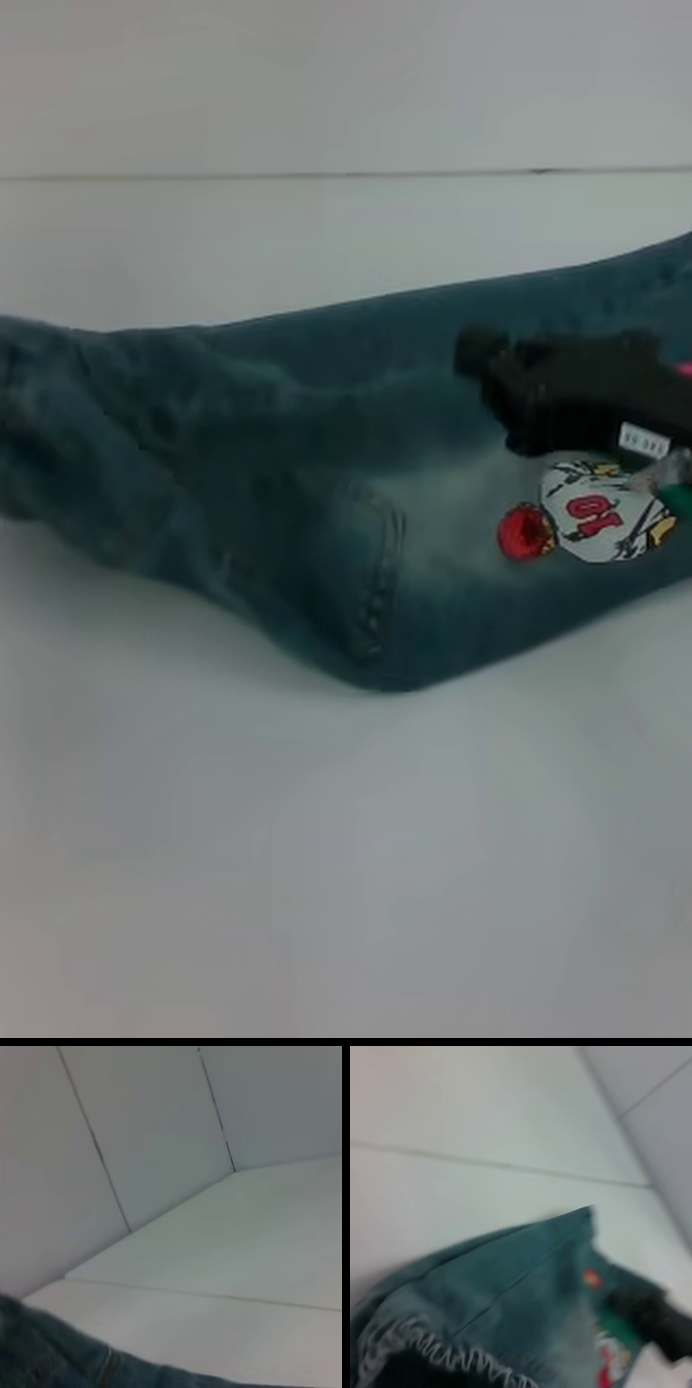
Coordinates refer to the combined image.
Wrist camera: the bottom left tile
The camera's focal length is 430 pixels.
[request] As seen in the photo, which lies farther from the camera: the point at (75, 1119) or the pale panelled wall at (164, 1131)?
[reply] the pale panelled wall at (164, 1131)
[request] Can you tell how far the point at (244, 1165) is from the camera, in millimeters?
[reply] approximately 1071 millimeters
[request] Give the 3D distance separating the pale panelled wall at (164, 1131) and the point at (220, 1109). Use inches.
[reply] approximately 7.3 inches
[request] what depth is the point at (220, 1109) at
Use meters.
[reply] approximately 1.044 meters
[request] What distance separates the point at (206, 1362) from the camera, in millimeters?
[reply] approximately 395 millimeters
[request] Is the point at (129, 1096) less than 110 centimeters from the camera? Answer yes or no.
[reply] yes
